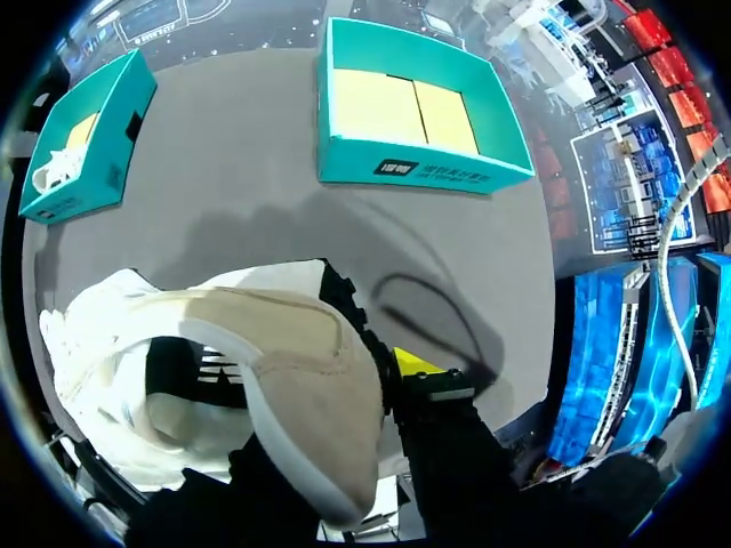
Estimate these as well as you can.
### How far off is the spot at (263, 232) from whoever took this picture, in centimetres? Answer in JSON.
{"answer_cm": 34.4}

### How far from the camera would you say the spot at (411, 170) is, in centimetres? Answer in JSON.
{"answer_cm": 35.2}

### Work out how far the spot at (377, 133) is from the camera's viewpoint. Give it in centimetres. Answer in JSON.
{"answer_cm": 40.4}

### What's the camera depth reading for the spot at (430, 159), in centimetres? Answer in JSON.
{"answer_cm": 31.1}

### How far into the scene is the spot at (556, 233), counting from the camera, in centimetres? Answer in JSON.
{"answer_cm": 152.1}

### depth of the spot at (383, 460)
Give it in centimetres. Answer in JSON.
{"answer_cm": 36.9}

